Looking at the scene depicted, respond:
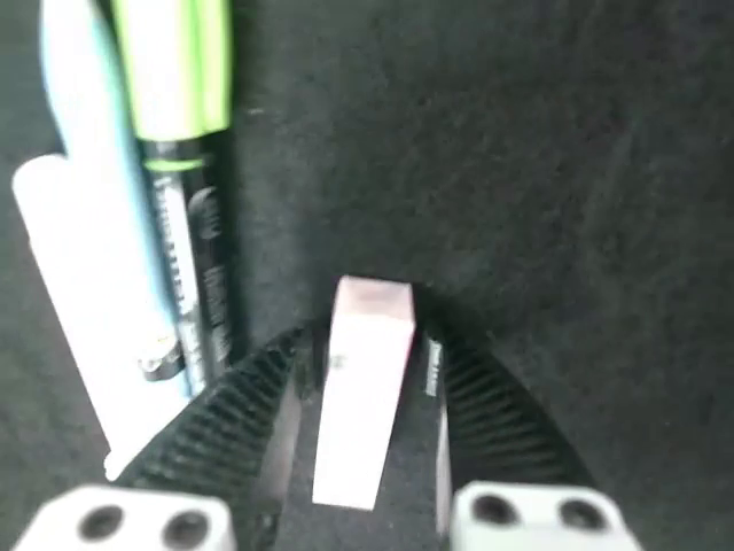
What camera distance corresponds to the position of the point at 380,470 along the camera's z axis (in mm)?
133

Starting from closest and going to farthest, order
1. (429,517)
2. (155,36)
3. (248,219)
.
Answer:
(155,36)
(248,219)
(429,517)

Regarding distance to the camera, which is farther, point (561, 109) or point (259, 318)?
point (259, 318)

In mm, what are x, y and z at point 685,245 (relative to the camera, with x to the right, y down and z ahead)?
(66, -5, 106)

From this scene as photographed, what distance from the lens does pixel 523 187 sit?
10.2cm

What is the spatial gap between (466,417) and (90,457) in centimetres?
11.8

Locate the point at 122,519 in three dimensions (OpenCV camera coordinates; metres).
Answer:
(-0.034, 0.036, 0.075)

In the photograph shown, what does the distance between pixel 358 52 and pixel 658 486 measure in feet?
0.458

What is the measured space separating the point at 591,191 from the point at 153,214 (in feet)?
0.285

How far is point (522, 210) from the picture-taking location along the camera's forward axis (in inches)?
4.11

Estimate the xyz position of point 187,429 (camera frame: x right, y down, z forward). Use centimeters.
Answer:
(-3.1, 2.9, 9.5)

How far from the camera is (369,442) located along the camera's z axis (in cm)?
12.8

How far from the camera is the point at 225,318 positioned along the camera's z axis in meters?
0.120

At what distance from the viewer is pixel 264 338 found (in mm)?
126

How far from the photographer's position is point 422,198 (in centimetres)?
10.4

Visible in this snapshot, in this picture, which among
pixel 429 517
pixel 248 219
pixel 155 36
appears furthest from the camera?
pixel 429 517

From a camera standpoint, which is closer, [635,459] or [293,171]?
[293,171]

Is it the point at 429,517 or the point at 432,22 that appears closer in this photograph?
the point at 432,22

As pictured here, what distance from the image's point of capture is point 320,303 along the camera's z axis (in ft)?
0.392

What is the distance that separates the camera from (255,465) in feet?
0.290

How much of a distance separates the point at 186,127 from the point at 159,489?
0.061m

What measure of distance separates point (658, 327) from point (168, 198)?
0.108 meters

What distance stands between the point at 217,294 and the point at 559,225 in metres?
0.074
